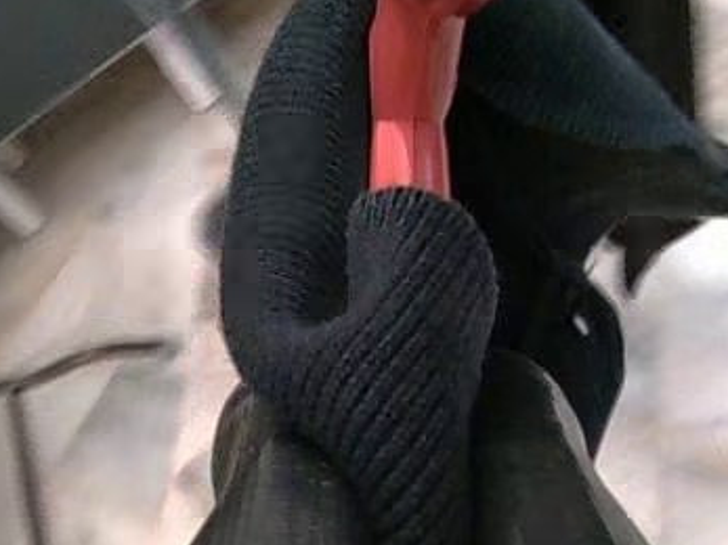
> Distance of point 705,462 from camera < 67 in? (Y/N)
Y
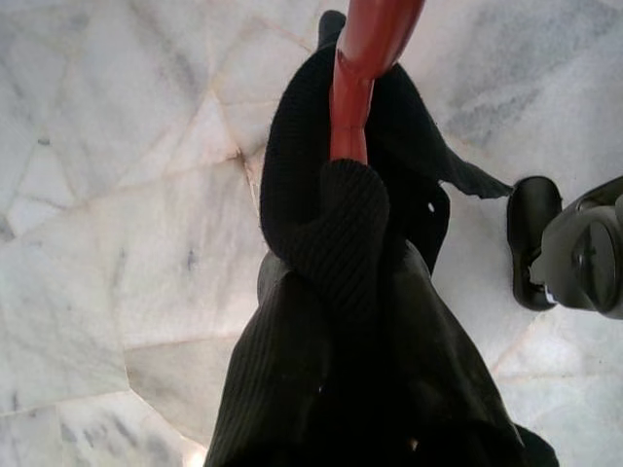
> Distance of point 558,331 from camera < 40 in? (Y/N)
Y
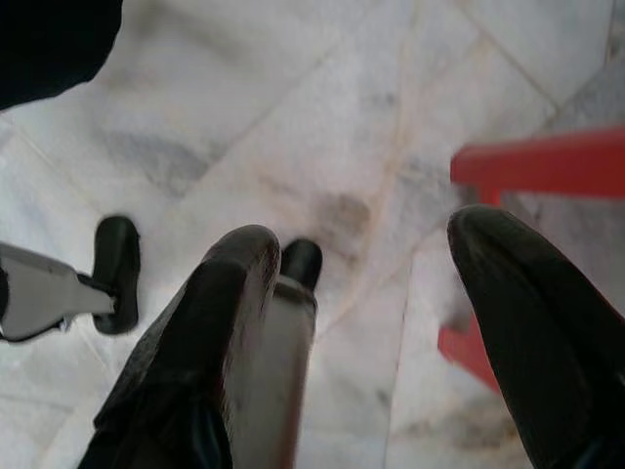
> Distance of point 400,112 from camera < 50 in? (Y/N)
Y
